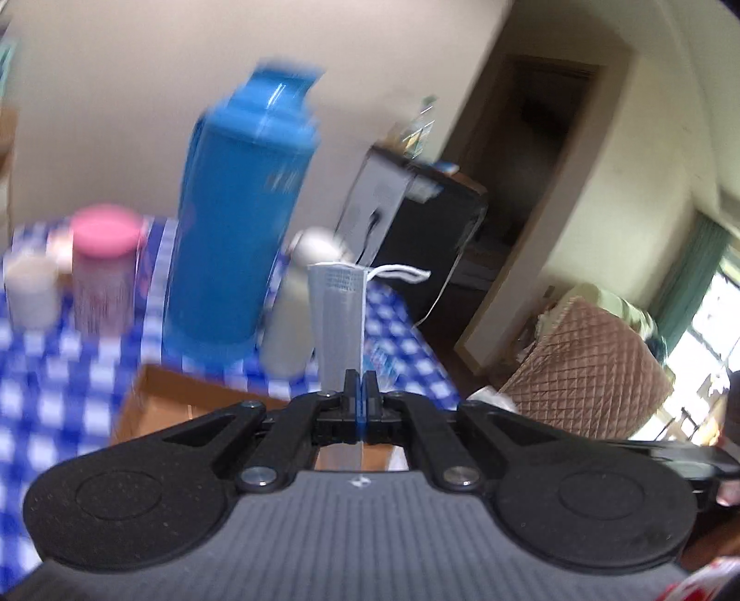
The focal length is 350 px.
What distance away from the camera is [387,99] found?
3.315 ft

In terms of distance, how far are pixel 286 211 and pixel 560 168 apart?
1990 mm

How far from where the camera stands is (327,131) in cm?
101.3

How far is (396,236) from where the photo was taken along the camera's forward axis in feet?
3.083

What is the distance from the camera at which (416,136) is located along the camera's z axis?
1.033 m

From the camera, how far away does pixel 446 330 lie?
254.2 cm

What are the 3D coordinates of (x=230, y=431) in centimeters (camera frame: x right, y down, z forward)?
(-3.2, 3.4, 7.6)

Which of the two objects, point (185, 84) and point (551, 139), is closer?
point (185, 84)

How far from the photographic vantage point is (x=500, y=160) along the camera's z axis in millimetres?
2865

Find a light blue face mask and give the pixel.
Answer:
(337, 323)

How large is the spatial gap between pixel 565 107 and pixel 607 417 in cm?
265.7

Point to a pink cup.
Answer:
(106, 273)

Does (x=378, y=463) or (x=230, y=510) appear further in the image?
(x=378, y=463)

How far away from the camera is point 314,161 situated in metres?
1.062

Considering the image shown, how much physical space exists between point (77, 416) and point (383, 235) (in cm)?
82.4

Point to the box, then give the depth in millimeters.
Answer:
[185, 397], 309 millimeters

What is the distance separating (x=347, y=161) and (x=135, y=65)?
0.771 meters

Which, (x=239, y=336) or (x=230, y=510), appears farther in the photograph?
(x=239, y=336)

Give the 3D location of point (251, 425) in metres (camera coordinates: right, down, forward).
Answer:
(-0.029, 0.035, 0.083)

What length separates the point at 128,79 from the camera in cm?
68.3
